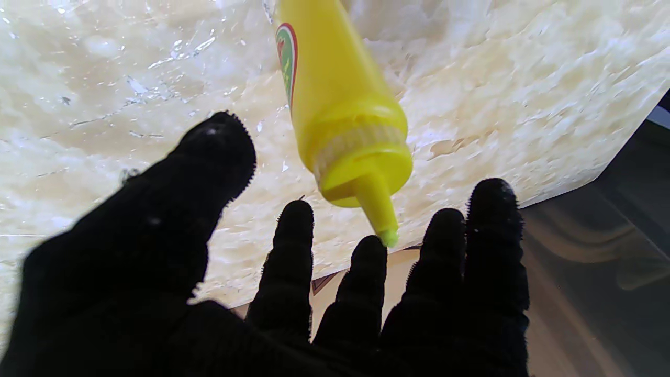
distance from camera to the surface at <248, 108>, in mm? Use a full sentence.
The range from the camera to the surface at <248, 108> is 220 millimetres.
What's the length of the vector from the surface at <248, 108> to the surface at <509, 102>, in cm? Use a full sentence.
Measured point to point, the surface at <248, 108> and the surface at <509, 102> are 24.8 centimetres apart.
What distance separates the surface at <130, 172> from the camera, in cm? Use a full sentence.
Looking through the camera, the surface at <130, 172> is about 24.1 centimetres away.
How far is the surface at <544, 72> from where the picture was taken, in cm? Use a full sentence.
The estimated depth of the surface at <544, 72> from the camera is 26.0 centimetres.
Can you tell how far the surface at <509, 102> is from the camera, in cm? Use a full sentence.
The surface at <509, 102> is at a depth of 28.1 centimetres.
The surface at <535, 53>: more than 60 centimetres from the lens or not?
No.
